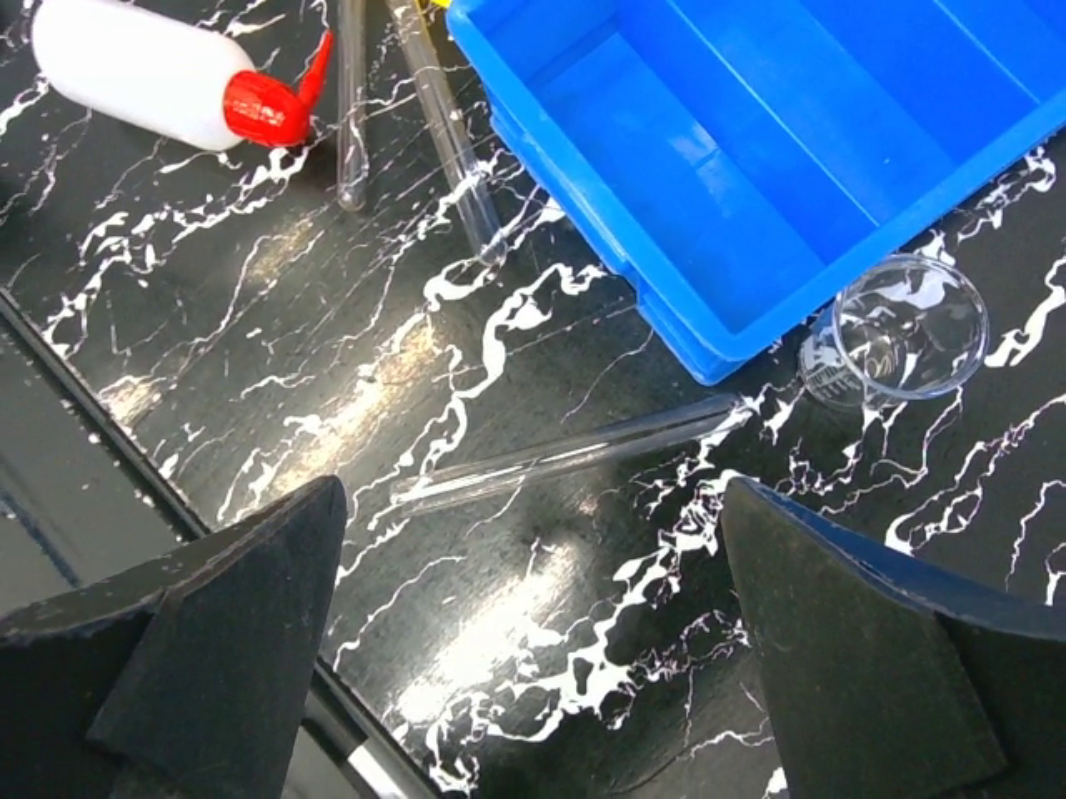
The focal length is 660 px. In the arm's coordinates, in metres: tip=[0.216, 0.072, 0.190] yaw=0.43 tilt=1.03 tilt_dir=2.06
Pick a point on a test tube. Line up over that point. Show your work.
Test tube: pixel (450, 486)
Where the gripper would land: (573, 502)
Offset right in the picture ≈ -0.063 m
Offset up in the picture ≈ 0.009 m
Picture right, in the arm's axes = (cos(yaw), sin(yaw)) = (cos(0.43), sin(0.43)) = (0.909, 0.417)
Picture up, in the arm's axes = (-sin(yaw), cos(yaw)) = (-0.417, 0.909)
Move = offset right · picture right + offset up · picture up = -0.063 · (0.909, 0.417) + 0.009 · (-0.417, 0.909) = (-0.061, -0.018) m
Target = tip + move = (0.216, 0.072) + (-0.061, -0.018) = (0.155, 0.054) m
Distance to move = √((-0.061)² + (-0.018)²) = 0.064 m
Already lined up (within 0.02 m)? 0.064 ≥ 0.02, so no
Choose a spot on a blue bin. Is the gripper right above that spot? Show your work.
Blue bin: pixel (742, 150)
Where the gripper would land: (573, 502)
Offset right in the picture ≈ 0.087 m
Offset up in the picture ≈ 0.169 m
Picture right, in the arm's axes = (cos(yaw), sin(yaw)) = (cos(0.43), sin(0.43)) = (0.909, 0.417)
Picture up, in the arm's axes = (-sin(yaw), cos(yaw)) = (-0.417, 0.909)
Move = offset right · picture right + offset up · picture up = 0.087 · (0.909, 0.417) + 0.169 · (-0.417, 0.909) = (0.009, 0.190) m
Target = tip + move = (0.216, 0.072) + (0.009, 0.190) = (0.225, 0.262) m
Distance to move = √(0.009² + 0.190²) = 0.190 m
Lined up (within 0.02 m)? 0.190 ≥ 0.02, so no
